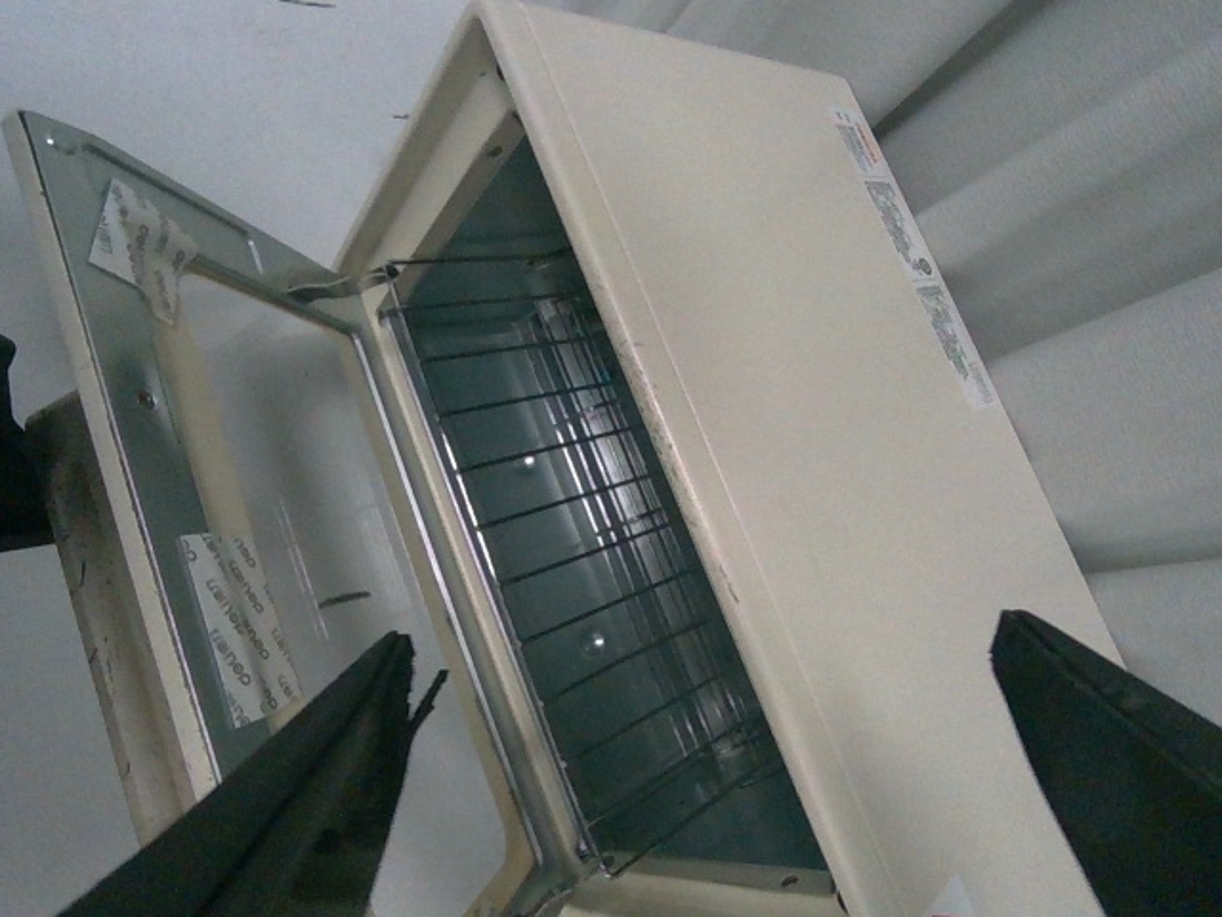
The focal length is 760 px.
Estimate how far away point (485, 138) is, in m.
0.248
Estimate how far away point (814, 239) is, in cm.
28.7
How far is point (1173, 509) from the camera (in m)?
0.291
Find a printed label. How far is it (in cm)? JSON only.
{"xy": [923, 272], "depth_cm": 33.1}
